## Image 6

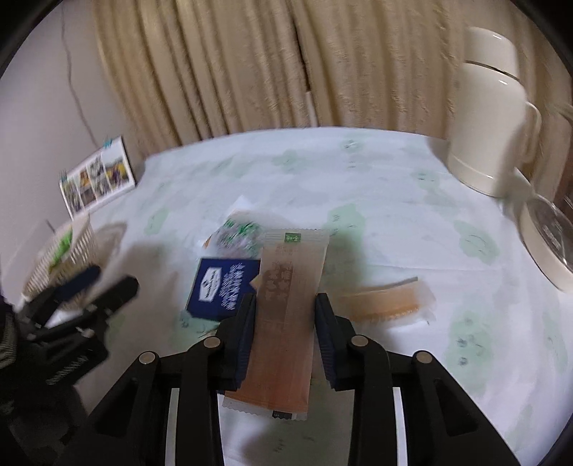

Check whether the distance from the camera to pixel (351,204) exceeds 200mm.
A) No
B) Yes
B
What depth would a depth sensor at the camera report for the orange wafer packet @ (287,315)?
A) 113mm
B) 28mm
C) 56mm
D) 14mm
A
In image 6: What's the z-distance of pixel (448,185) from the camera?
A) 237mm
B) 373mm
A
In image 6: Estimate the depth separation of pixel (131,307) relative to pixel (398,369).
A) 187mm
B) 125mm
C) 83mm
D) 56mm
B
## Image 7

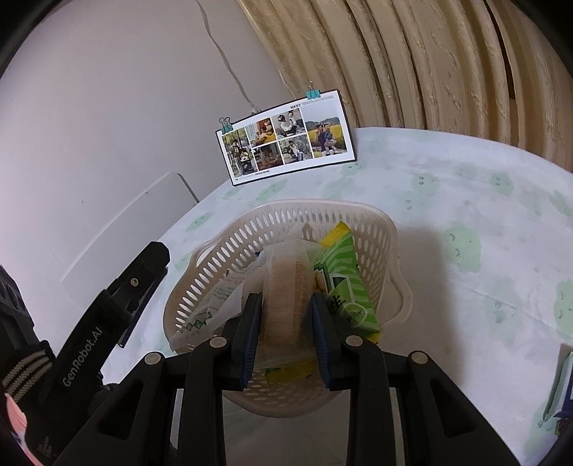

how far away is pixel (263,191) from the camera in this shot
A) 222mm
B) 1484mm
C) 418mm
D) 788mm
C
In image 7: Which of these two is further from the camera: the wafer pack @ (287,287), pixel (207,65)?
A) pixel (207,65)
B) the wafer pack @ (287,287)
A
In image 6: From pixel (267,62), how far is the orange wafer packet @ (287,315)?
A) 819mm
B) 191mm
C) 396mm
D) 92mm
A
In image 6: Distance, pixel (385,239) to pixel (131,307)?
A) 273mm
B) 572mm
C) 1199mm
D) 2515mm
A
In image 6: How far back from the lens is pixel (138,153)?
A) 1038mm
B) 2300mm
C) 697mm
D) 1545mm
A
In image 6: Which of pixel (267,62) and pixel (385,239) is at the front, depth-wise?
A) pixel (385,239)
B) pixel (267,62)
A
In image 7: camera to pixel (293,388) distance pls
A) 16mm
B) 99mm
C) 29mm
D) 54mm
B
